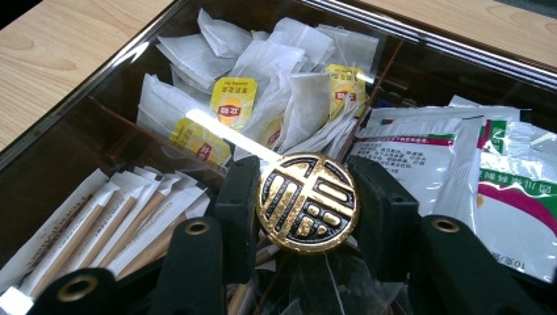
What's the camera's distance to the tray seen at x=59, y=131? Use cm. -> Somewhere near 13.6 cm.
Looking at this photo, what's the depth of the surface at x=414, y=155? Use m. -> I'd say 0.145 m.
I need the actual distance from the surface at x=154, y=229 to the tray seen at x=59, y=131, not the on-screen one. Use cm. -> That's roughly 6.6 cm.
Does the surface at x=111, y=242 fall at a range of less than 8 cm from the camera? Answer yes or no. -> no
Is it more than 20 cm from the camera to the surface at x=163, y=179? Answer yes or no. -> no
